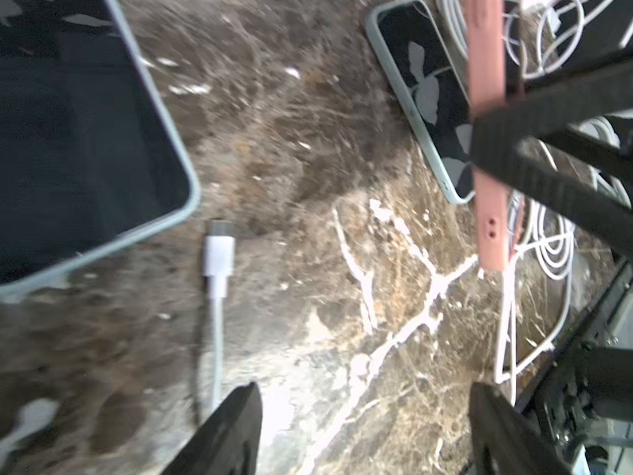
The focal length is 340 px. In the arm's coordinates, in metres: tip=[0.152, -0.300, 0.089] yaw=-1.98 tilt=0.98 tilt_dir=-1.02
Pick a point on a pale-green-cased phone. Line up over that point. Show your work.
Pale-green-cased phone: at (19, 123)
Where the gripper would land: (252, 367)
Error right in the image ≈ -0.089 m
Error up in the image ≈ 0.078 m
Image right, in the arm's axes = (cos(yaw), sin(yaw)) = (cos(-1.98), sin(-1.98)) = (-0.398, -0.917)
Image up, in the arm's axes = (-sin(yaw), cos(yaw)) = (0.917, -0.398)
Move = error right × image right + error up × image up = -0.089 × (-0.398, -0.917) + 0.078 × (0.917, -0.398) = (0.107, 0.051) m
New position = tip + move = (0.152, -0.300) + (0.107, 0.051) = (0.259, -0.249) m
Length of the move = √(0.107² + 0.051²) = 0.119 m
Lined up to begin with (within 0.02 m)? 0.119 ≥ 0.02, so no
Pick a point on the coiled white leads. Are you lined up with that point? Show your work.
Coiled white leads: at (554, 239)
Where the gripper would land: (252, 367)
Error right in the image ≈ 0.314 m
Error up in the image ≈ 0.089 m
Image right, in the arm's axes = (cos(yaw), sin(yaw)) = (cos(-1.98), sin(-1.98)) = (-0.398, -0.917)
Image up, in the arm's axes = (-sin(yaw), cos(yaw)) = (0.917, -0.398)
Move = error right × image right + error up × image up = 0.314 × (-0.398, -0.917) + 0.089 × (0.917, -0.398) = (-0.043, -0.323) m
New position = tip + move = (0.152, -0.300) + (-0.043, -0.323) = (0.109, -0.623) m
Length of the move = √((-0.043)² + (-0.323)²) = 0.326 m
Lined up (within 0.02 m)? 0.326 ≥ 0.02, so no
